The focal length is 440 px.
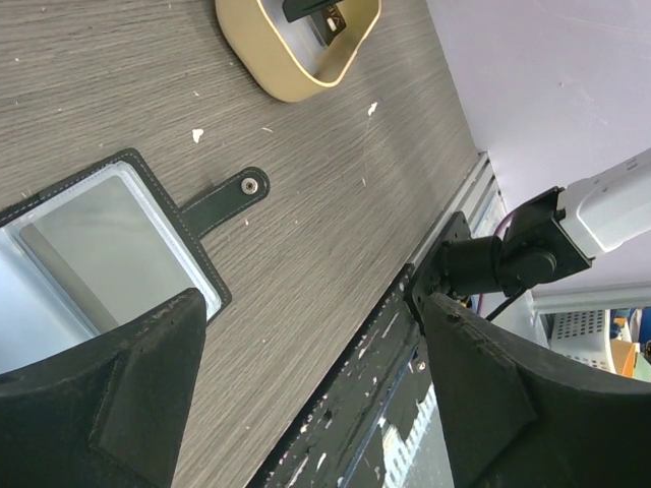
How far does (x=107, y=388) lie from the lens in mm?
80

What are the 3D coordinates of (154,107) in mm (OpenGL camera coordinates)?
(-98, 78, -248)

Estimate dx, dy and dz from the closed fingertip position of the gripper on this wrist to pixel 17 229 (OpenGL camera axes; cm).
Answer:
(-12.2, 2.5, -2.8)

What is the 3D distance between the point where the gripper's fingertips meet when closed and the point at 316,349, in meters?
0.183

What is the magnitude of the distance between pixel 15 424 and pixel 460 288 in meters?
0.464

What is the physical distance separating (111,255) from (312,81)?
183 mm

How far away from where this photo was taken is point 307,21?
14.67 inches

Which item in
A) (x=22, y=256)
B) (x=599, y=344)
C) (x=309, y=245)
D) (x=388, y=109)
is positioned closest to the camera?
(x=22, y=256)

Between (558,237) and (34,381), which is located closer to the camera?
(34,381)

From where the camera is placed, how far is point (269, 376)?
0.283 metres

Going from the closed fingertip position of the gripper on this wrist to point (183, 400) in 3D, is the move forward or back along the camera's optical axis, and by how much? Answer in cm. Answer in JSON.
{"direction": "back", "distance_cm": 2.5}

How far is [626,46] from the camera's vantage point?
0.575 meters

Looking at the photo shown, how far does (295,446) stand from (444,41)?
61.1 centimetres

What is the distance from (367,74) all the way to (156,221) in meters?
0.311

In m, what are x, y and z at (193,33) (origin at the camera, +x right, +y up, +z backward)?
(-0.085, 0.136, -0.281)

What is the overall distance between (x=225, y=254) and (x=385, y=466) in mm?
224

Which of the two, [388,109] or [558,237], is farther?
[388,109]

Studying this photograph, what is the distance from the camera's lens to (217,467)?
0.241 m

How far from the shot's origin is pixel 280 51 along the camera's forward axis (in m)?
0.290

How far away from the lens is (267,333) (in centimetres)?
28.7

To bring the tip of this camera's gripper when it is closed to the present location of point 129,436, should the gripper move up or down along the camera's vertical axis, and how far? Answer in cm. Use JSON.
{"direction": "down", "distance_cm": 2.1}

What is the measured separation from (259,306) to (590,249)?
0.985 ft

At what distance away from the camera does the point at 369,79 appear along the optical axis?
1.500 ft

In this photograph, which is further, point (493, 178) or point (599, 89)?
point (493, 178)

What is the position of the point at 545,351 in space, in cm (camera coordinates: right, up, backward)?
(4.6, -2.2, -9.2)

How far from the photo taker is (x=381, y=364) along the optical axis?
385 millimetres

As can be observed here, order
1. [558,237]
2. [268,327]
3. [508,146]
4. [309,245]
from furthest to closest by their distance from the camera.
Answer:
[508,146] > [558,237] > [309,245] > [268,327]
